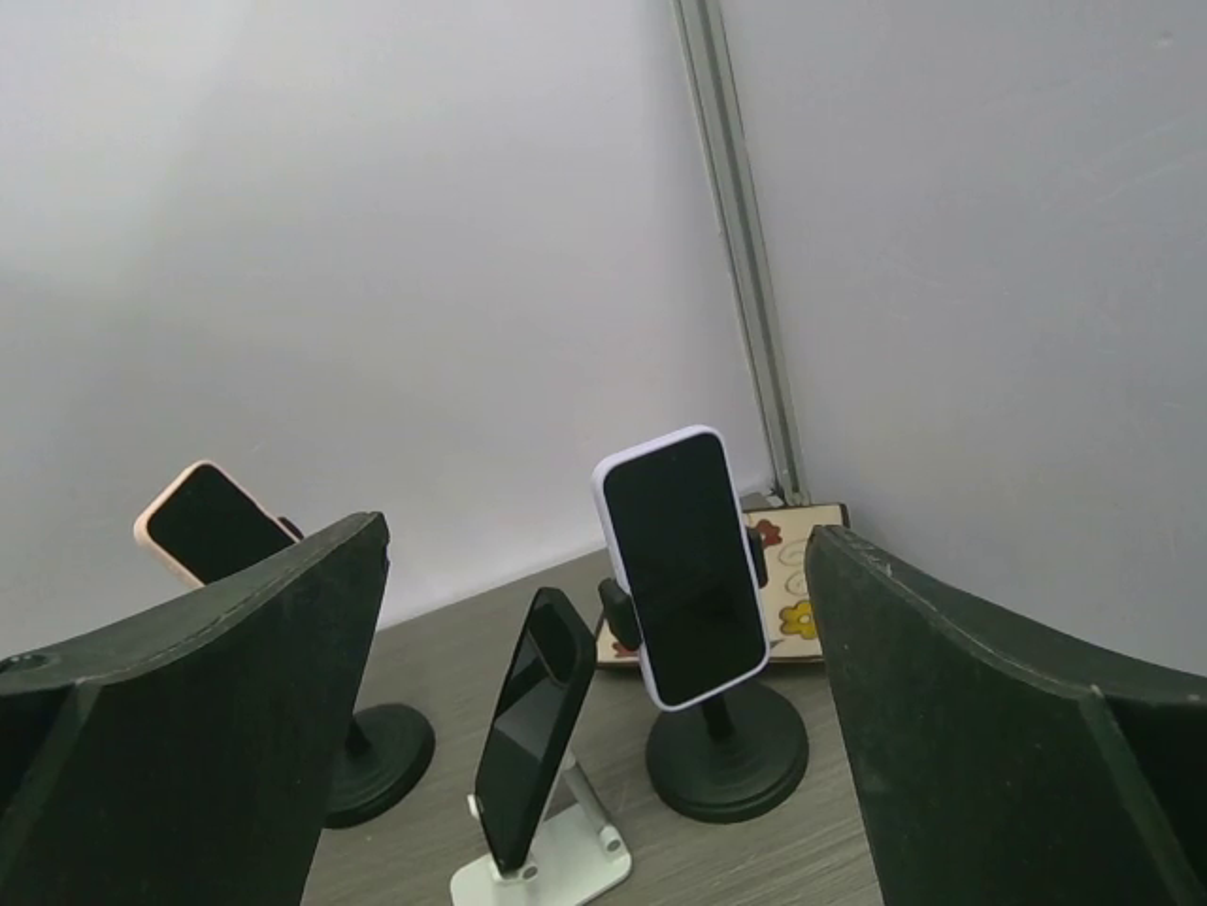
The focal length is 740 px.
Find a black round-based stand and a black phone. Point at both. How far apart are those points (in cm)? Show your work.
Black round-based stand: pixel (725, 754), depth ≈ 48.6 cm
Black phone: pixel (534, 725), depth ≈ 40.2 cm
Gap across the image ≈ 12.8 cm
Depth gap = 48.6 − 40.2 = 8.4 cm
Straight-line distance = √(gap across the image² + depth gap²) = √(12.8² + 8.4²) = 15.3 cm
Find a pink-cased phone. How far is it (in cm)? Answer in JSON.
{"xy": [204, 520], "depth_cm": 47.1}
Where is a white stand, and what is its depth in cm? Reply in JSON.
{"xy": [547, 872], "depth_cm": 46.0}
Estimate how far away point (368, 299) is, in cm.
68.6
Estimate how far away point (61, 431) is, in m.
0.670
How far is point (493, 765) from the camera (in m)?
0.438
